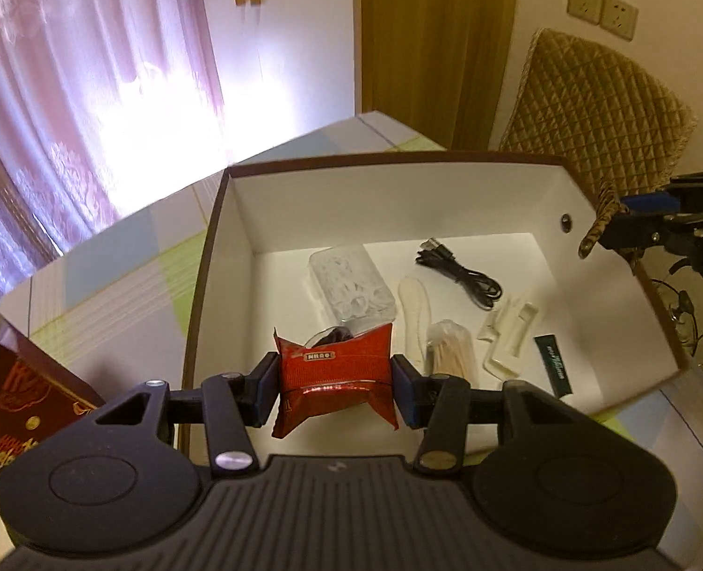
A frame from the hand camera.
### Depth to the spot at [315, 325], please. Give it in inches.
12.5 in

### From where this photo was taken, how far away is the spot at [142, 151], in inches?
41.9 in

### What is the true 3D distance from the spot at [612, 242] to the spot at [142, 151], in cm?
138.3 cm

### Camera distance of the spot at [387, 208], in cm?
33.6 cm

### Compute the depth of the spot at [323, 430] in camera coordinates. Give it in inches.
10.2 in

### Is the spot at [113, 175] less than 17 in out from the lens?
nope

